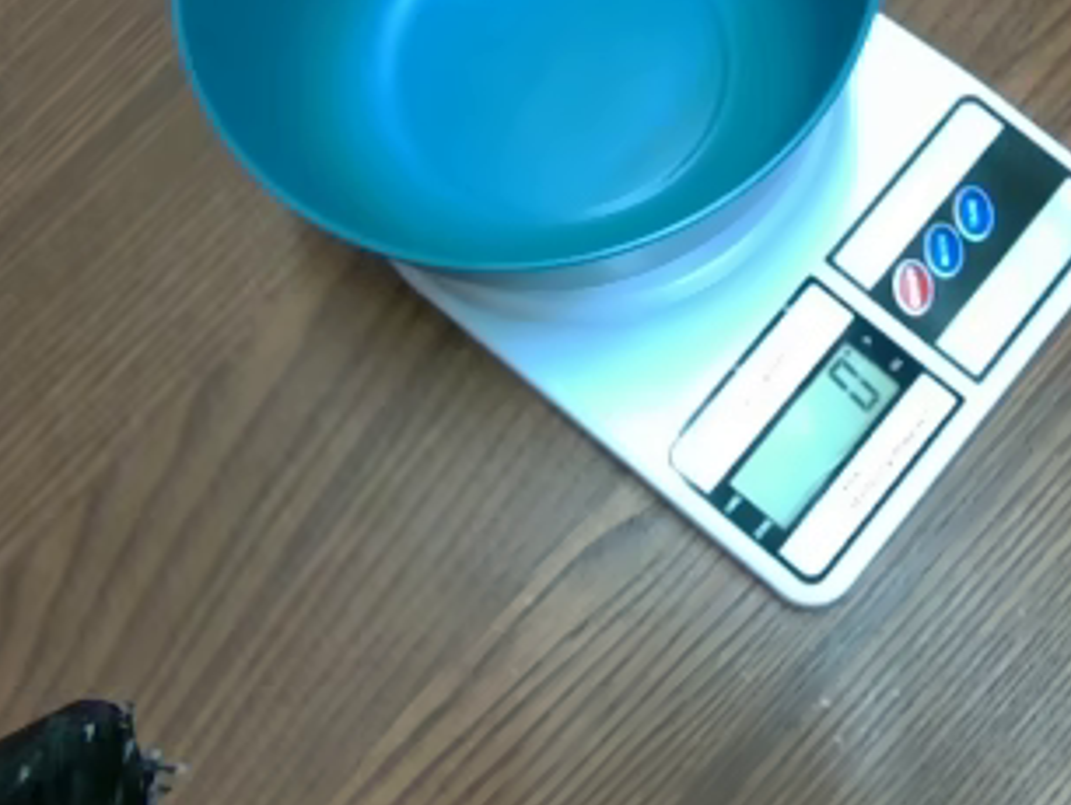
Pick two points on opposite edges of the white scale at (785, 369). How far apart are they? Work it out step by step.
Actual span ≈ 15.0 cm
Edges: (610, 447), (940, 57)
Span in pixels = √((940 - 610)² + (447 - 57)²) = 511 px
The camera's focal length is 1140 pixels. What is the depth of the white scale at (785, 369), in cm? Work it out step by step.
Depth = focal length · actual span / span in pixels = 1140 · 15.0 / 511 = 33.5 cm
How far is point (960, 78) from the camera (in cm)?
33.5
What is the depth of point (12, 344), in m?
0.353
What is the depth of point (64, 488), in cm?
34.0
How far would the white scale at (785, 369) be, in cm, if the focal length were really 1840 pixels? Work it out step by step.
Depth = focal length · actual span / span in pixels = 1840 · 15.0 / 511 = 54.0 cm
